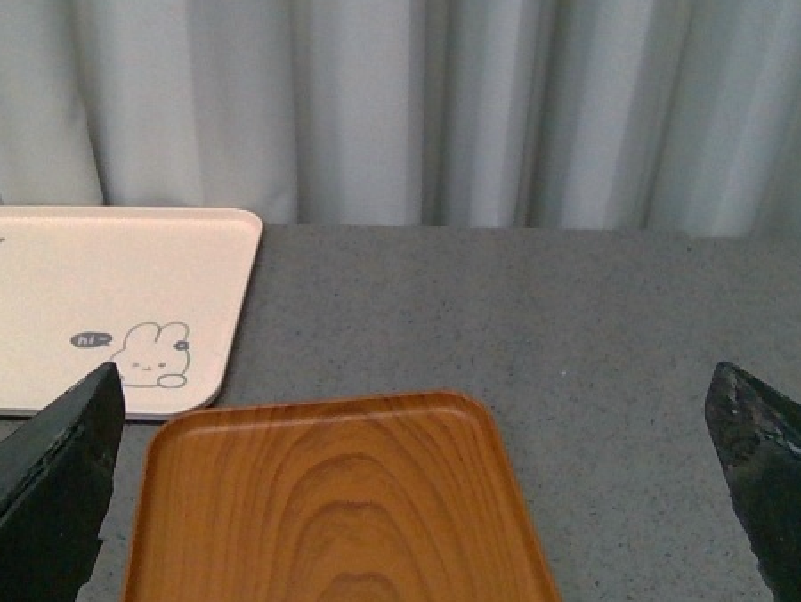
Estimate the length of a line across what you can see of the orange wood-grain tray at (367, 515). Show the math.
Real span ≈ 21.9 cm
Opposite edges: (136, 515), (527, 515)
Apparent span = 527 - 136 = 391 px
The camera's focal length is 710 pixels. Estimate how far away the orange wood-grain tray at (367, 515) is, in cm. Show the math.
Distance = focal length * real span / apparent span = 710 * 21.9 / 391 = 39.8 cm
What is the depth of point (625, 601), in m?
0.360
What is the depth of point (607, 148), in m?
0.650
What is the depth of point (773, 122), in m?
0.625
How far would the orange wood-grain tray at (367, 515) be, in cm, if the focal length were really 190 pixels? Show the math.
Distance = focal length * real span / apparent span = 190 * 21.9 / 391 = 10.6 cm
